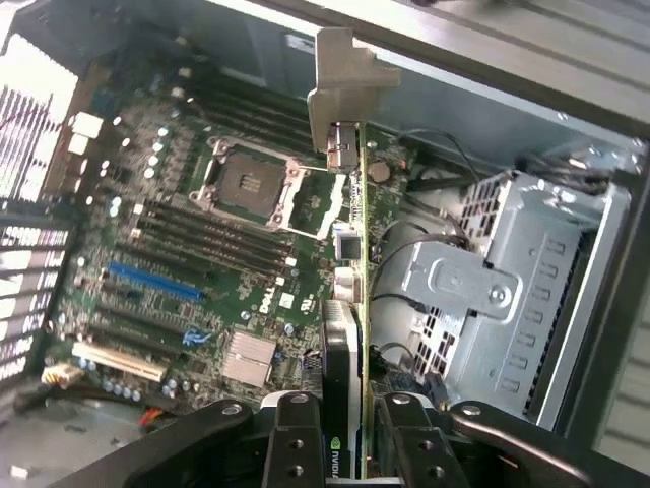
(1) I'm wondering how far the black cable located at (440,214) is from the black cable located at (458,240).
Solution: Roughly 8.1 centimetres.
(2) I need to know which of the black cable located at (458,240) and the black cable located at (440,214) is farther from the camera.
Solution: The black cable located at (440,214).
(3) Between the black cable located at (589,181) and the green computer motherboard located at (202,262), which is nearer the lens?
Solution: The black cable.
